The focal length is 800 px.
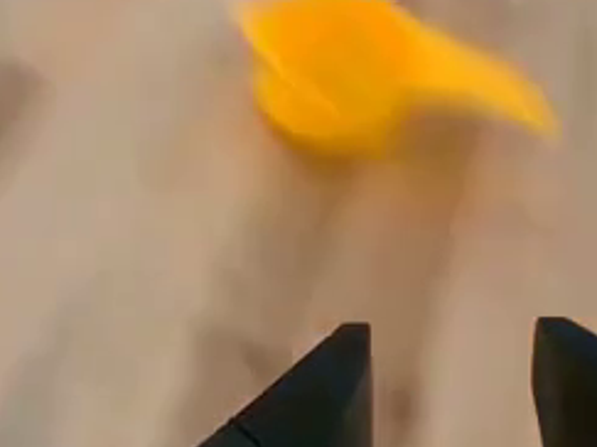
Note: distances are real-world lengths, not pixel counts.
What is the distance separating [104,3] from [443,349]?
0.21 m

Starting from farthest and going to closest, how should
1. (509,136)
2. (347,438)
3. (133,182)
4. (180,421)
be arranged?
(509,136)
(133,182)
(180,421)
(347,438)

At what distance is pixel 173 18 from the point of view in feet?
1.22

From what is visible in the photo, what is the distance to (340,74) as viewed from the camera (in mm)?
330

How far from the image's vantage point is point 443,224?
338mm

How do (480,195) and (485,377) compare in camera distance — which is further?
(480,195)

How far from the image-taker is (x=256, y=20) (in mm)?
322

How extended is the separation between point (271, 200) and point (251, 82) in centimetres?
6.5

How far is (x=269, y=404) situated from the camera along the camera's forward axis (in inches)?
3.13

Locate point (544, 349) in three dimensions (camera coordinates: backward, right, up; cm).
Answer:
(-9.9, 3.2, -1.6)

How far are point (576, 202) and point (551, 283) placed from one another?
0.05 metres

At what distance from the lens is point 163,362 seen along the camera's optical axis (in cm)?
27.6

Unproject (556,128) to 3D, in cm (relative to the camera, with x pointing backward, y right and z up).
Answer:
(-38.9, 13.0, 4.8)

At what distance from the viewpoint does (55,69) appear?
33.8 cm

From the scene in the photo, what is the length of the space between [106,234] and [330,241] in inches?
3.35

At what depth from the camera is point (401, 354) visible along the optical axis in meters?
0.30

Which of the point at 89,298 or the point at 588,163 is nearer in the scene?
the point at 89,298

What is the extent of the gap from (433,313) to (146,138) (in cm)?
13.5

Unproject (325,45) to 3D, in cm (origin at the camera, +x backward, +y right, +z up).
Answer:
(-33.7, 1.2, 7.5)

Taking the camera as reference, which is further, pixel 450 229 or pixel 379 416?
pixel 450 229

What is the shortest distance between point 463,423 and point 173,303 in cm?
11.3

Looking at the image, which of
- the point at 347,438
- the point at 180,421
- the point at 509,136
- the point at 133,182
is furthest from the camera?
the point at 509,136

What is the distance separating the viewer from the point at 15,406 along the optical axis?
0.26m
